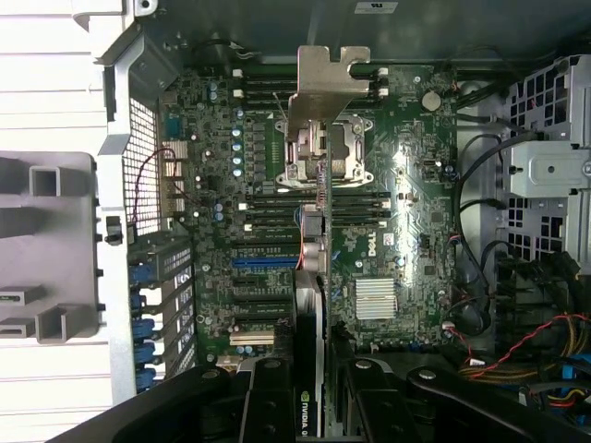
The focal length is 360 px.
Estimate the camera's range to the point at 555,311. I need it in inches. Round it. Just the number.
13
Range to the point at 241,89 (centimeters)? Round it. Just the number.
37
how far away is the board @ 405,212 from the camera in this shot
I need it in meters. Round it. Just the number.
0.39
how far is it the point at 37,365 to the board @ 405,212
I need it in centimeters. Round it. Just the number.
45
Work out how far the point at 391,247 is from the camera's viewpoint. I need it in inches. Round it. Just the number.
15
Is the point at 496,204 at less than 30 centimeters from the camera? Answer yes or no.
no
